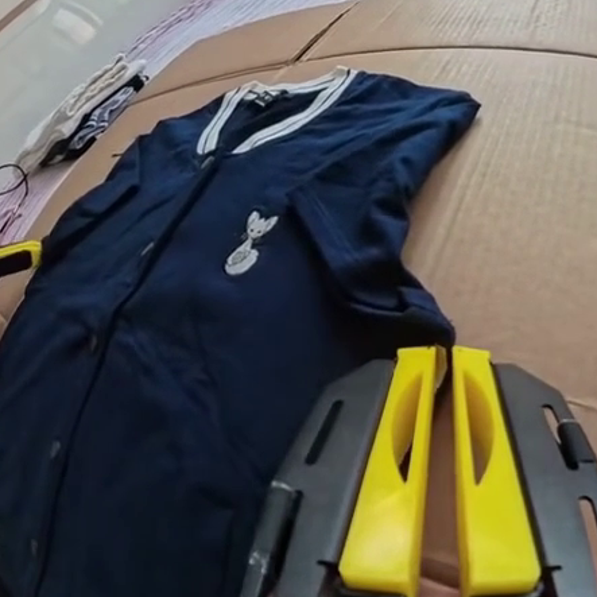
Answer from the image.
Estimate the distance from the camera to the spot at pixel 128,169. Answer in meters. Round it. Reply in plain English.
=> 0.75m, roughly.
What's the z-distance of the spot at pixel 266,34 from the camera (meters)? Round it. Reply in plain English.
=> The camera is 0.96m from the spot at pixel 266,34.
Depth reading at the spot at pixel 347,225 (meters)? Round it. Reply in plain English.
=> It's roughly 0.36m from the lens.
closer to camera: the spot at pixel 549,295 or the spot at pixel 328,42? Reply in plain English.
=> The nearer one is the spot at pixel 549,295.
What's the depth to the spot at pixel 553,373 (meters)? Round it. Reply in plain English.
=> 0.22m.
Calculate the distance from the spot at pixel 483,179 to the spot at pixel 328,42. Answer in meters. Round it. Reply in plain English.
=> About 0.60m apart.
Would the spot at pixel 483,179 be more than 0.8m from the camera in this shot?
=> no
